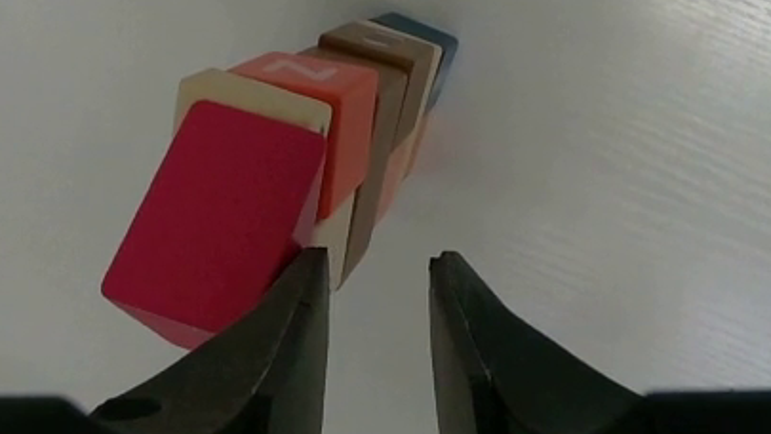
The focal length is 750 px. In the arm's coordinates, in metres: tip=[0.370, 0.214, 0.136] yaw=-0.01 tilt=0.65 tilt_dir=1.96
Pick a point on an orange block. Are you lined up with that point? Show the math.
Orange block: at (347, 86)
Spot straight below the gripper: (493, 109)
Gap right in the picture ≈ -0.014 m
Gap up in the picture ≈ 0.030 m
Picture right, in the arm's axes = (cos(yaw), sin(yaw)) = (cos(-0.01), sin(-0.01)) = (1.000, -0.010)
Picture up, in the arm's axes = (-sin(yaw), cos(yaw)) = (0.010, 1.000)
Move = gap right × picture right + gap up × picture up = -0.014 × (1.000, -0.010) + 0.030 × (0.010, 1.000) = (-0.014, 0.030) m
Target = tip + move = (0.370, 0.214) + (-0.014, 0.030) = (0.356, 0.244) m
Length of the move = √((-0.014)² + 0.030²) = 0.033 m
Lined up (within 0.02 m)? 0.033 ≥ 0.02, so no
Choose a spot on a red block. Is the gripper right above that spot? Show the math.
Red block: at (223, 217)
Spot straight below the gripper: (493, 109)
Gap right in the picture ≈ -0.025 m
Gap up in the picture ≈ 0.012 m, ignoring height (the point only appears below the landing spot because of the viewpoint)
Picture right, in the arm's axes = (cos(yaw), sin(yaw)) = (cos(-0.01), sin(-0.01)) = (1.000, -0.010)
Picture up, in the arm's axes = (-sin(yaw), cos(yaw)) = (0.010, 1.000)
Move = gap right × picture right + gap up × picture up = -0.025 × (1.000, -0.010) + 0.012 × (0.010, 1.000) = (-0.025, 0.012) m
Target = tip + move = (0.370, 0.214) + (-0.025, 0.012) = (0.345, 0.226) m
Length of the move = √((-0.025)² + 0.012²) = 0.028 m
Lined up (within 0.02 m)? 0.028 ≥ 0.02, so no
